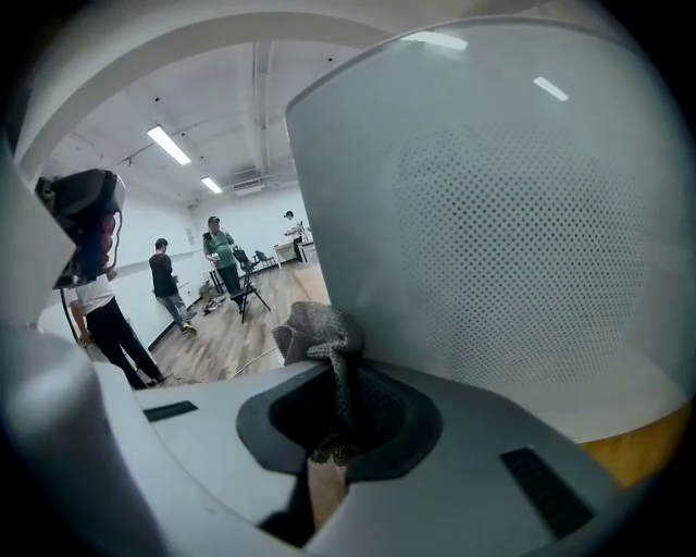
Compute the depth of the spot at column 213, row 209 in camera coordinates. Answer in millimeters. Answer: 4452
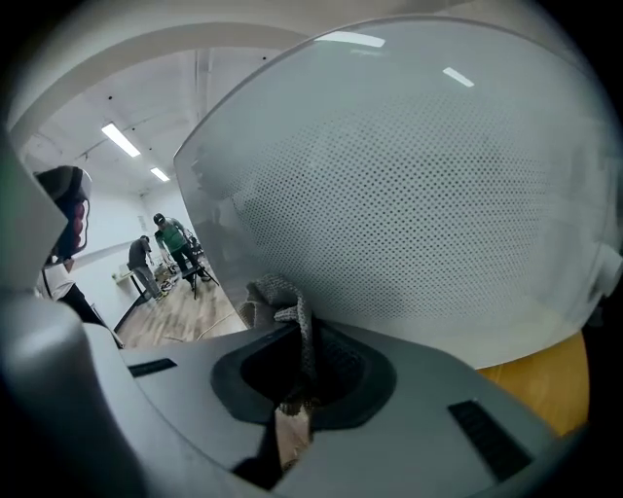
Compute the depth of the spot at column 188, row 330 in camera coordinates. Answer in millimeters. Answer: 1322
